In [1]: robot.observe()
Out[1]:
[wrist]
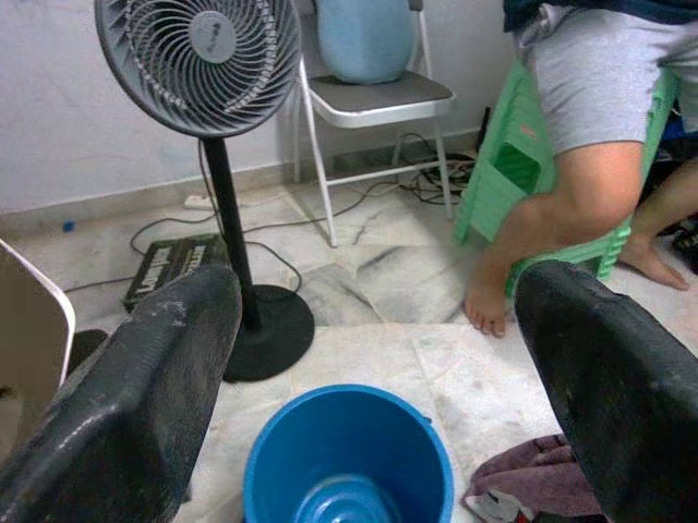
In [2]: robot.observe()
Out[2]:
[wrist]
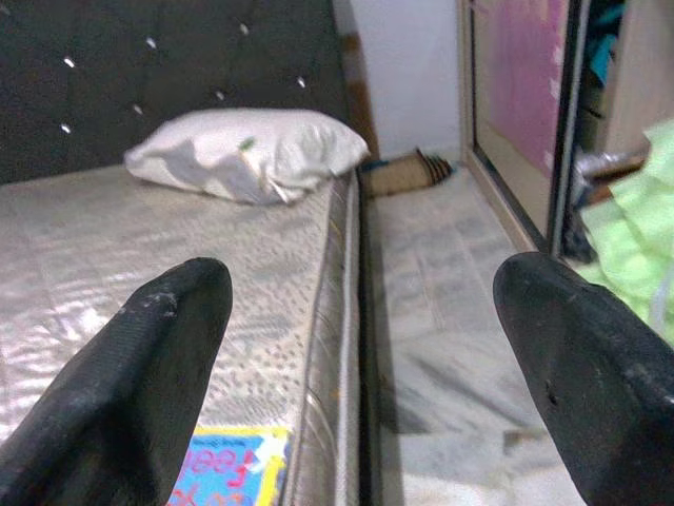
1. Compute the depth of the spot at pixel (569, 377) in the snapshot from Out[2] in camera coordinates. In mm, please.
73 millimeters.
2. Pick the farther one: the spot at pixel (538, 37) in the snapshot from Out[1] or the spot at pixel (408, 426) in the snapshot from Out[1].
The spot at pixel (538, 37) in the snapshot from Out[1].
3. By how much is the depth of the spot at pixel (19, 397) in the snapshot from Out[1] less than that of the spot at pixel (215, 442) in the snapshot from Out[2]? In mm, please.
162 millimeters.
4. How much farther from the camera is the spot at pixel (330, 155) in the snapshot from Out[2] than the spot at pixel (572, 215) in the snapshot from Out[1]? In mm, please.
269 millimeters.
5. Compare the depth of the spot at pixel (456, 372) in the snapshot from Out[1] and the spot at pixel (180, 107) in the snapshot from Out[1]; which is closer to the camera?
The spot at pixel (180, 107) in the snapshot from Out[1].
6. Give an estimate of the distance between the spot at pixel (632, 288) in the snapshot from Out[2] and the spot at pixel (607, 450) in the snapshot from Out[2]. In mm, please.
774 millimeters.
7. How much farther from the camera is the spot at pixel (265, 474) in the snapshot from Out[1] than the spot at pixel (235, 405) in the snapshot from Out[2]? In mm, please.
120 millimeters.
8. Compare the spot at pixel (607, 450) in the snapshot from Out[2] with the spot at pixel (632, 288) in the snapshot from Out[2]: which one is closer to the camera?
The spot at pixel (607, 450) in the snapshot from Out[2].
